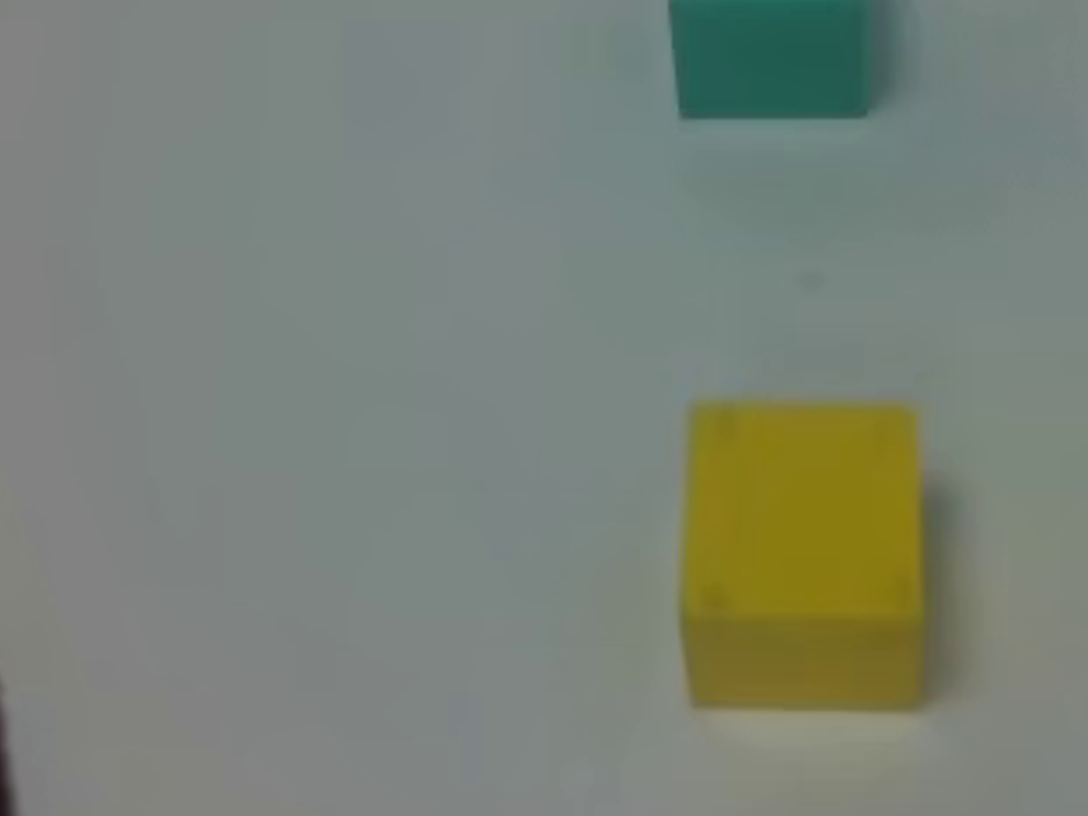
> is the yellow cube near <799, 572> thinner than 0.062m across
Yep
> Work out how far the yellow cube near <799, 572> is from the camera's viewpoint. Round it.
13in
